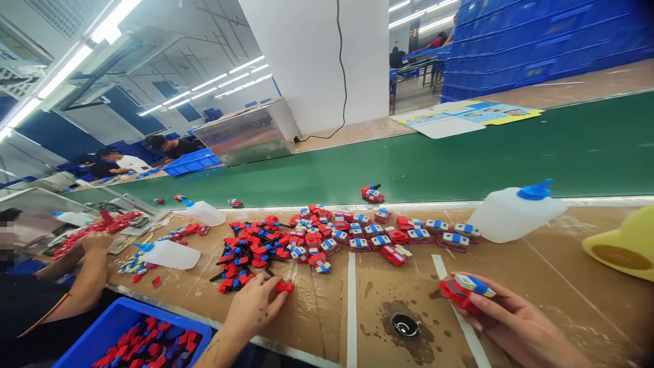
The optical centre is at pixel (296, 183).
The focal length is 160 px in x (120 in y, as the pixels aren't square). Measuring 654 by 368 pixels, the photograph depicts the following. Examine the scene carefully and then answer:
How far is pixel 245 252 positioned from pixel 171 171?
1605 mm

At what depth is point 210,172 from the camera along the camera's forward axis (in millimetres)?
1443

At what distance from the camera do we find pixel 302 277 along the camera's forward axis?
399 mm

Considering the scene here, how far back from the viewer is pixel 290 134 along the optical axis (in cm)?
107.7

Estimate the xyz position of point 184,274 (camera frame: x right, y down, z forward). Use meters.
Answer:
(-0.374, 0.404, 0.535)

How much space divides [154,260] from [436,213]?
0.815 meters

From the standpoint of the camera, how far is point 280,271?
0.437 metres

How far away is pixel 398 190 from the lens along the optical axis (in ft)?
4.413

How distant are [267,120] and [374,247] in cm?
94.1

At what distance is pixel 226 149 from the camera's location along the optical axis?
6.645ft

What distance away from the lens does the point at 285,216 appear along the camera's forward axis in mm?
603

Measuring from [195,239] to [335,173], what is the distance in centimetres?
124.4

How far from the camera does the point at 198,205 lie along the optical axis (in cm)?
62.1

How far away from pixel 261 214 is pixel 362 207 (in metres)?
0.382

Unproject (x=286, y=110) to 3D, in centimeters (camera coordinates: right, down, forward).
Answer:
(-6.6, -66.1, 109.9)

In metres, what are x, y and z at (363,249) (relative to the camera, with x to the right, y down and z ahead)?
(0.167, 0.218, 0.395)

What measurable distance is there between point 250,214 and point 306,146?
2.545 ft

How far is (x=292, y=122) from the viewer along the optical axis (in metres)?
1.147
